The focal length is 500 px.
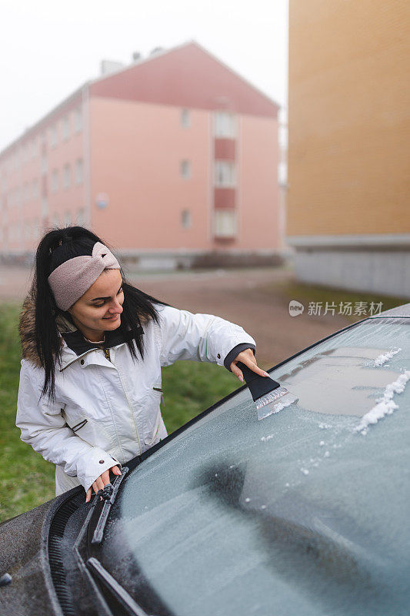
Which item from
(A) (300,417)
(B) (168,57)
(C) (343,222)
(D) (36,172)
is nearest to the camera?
(A) (300,417)

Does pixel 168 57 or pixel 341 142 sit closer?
pixel 341 142

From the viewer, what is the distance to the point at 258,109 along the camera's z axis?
661 centimetres

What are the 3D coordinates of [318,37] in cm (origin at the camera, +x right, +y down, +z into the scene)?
(50, -118, 219)

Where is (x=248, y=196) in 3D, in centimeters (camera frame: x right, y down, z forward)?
(65, -168, 759)

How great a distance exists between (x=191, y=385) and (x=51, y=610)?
9.55 ft

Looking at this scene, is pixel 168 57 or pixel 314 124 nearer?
pixel 314 124

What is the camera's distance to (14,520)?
3.17 ft

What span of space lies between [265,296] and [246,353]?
238 centimetres

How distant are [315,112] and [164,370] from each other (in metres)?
2.14

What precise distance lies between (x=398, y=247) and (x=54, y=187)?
408 centimetres

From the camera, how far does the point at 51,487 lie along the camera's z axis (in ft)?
7.76

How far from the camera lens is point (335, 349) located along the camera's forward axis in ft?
3.57

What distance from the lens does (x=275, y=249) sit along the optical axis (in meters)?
6.00

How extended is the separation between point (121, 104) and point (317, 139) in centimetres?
468

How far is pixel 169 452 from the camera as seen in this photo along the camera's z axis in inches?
40.4

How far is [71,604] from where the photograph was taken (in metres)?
0.69

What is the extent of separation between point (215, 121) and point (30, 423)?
6.55 metres

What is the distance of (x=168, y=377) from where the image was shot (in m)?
3.71

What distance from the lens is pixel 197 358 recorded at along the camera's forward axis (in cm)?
126

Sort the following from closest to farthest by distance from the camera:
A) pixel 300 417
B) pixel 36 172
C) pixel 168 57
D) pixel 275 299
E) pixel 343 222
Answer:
1. pixel 300 417
2. pixel 343 222
3. pixel 275 299
4. pixel 36 172
5. pixel 168 57

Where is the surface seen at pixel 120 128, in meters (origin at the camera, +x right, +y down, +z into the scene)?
(-1.00, -2.11, 5.93)
